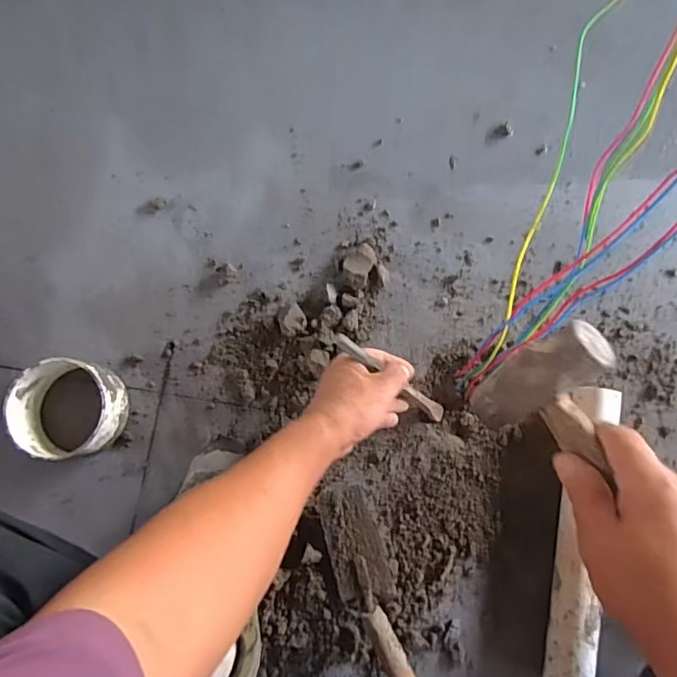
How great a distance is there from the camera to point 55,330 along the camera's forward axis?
0.637m

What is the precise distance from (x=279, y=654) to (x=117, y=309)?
0.448 meters

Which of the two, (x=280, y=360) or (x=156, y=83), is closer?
(x=280, y=360)

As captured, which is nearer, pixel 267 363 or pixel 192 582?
pixel 192 582

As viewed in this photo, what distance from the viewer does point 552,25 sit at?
719mm

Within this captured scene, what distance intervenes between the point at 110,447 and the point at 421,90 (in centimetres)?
61.1

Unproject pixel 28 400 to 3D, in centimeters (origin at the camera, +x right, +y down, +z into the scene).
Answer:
(-35.7, 7.2, 59.8)

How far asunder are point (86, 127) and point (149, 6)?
0.204 meters

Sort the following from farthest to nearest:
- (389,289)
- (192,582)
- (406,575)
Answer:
(389,289)
(406,575)
(192,582)

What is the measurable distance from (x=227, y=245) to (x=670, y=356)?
1.864ft

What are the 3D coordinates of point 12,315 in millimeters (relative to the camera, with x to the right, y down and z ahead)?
(-410, -29, 653)

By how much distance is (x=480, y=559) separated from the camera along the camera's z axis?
1.968 feet

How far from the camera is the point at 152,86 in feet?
2.342

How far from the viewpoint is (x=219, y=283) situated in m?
0.643

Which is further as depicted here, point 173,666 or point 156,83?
point 156,83

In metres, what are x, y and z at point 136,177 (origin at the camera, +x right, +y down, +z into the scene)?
(-0.264, -0.211, 0.680)

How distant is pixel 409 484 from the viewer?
0.616m

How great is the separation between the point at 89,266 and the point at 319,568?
467 millimetres

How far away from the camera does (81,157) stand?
683 mm

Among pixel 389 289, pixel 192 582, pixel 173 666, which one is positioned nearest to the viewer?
pixel 173 666

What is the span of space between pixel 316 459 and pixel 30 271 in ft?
1.586

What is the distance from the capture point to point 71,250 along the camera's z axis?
674mm

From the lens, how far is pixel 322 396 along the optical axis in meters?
0.486
